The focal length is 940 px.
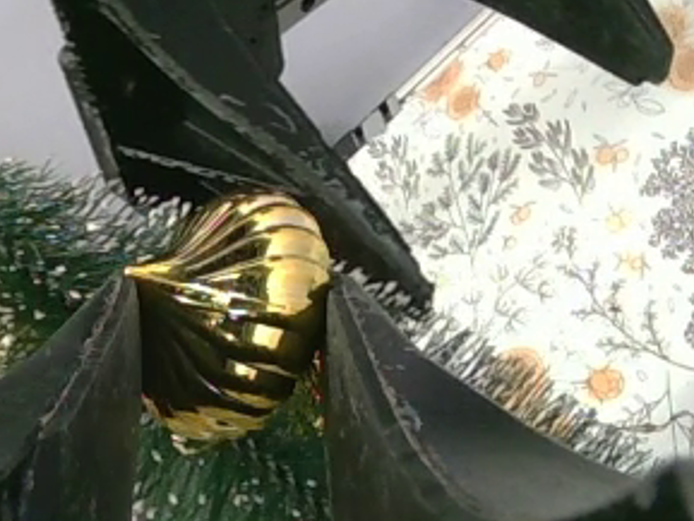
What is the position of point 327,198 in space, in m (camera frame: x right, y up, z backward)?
(-0.004, 0.013, -0.193)

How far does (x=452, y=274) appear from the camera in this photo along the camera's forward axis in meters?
0.618

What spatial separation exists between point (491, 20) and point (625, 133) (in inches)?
7.39

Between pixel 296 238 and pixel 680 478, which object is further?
pixel 296 238

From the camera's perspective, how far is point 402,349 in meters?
0.109

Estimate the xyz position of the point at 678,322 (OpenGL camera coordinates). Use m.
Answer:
(0.164, -0.030, -0.495)

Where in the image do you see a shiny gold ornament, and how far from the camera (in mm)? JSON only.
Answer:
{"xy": [229, 310], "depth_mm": 132}

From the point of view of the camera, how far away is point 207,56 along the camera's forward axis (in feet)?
0.593

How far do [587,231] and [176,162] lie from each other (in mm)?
384

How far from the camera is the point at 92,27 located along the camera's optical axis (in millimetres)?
185

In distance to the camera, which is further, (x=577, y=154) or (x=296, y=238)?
(x=577, y=154)

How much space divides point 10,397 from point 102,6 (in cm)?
11.2

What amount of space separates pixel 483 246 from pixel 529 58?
0.138m

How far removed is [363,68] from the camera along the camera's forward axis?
787 millimetres

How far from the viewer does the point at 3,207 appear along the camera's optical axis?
20.0 centimetres

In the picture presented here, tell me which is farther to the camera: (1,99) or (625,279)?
(1,99)

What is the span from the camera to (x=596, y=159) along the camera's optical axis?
57.2cm

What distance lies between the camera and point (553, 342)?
54.3 cm
